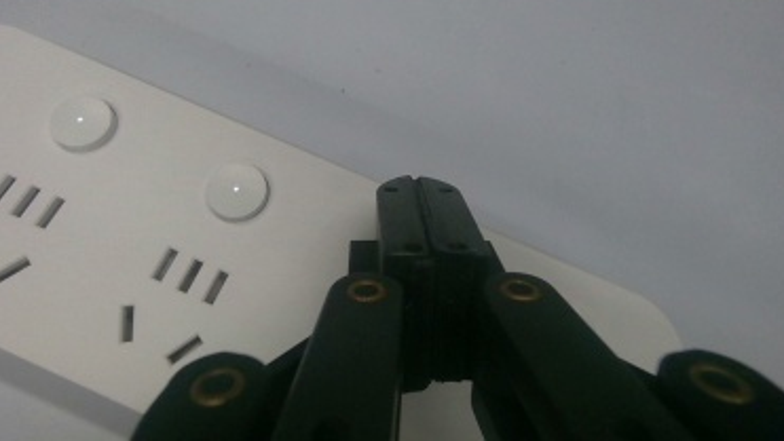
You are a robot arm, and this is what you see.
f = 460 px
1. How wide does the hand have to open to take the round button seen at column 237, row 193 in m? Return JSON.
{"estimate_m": 0.014}
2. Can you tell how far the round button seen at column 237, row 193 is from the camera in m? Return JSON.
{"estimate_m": 0.108}
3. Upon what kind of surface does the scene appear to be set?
A plain, pale grey surface.
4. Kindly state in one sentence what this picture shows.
The picture shows a closed black gripper positioned over a white power strip that has round buttons and slotted sockets.
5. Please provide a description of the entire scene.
A white power strip with round buttons and slotted sockets lies diagonally across a plain, pale grey surface. A black robotic gripper with brass-coloured rings at its joints extends over it from the bottom of the image. The gripper's two jaws are closed together.
